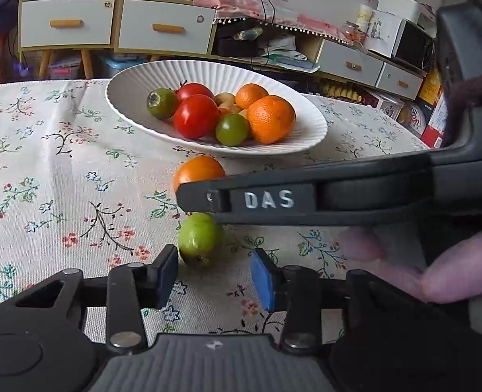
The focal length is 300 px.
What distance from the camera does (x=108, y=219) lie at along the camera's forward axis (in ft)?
0.579

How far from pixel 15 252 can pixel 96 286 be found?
90mm

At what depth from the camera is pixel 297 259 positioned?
19.1 centimetres

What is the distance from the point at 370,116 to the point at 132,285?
1.768ft

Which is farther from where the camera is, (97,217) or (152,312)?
(97,217)

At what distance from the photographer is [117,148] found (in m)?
0.234

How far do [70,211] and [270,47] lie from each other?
4.176 ft

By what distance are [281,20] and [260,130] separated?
1142mm

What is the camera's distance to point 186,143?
0.187 meters

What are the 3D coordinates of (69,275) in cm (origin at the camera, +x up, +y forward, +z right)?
(-2.8, 8.7, -5.8)

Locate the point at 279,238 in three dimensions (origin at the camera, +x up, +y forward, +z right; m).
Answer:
(-0.029, 0.203, 0.027)

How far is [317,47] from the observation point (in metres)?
1.265

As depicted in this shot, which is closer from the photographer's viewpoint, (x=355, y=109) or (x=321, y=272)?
(x=321, y=272)

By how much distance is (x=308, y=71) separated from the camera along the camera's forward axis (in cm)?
125.8

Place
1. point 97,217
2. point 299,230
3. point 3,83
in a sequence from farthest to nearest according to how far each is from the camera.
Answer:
point 3,83 > point 299,230 > point 97,217

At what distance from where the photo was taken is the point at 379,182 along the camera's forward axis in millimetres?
79

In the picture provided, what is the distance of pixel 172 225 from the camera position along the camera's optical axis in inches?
7.39
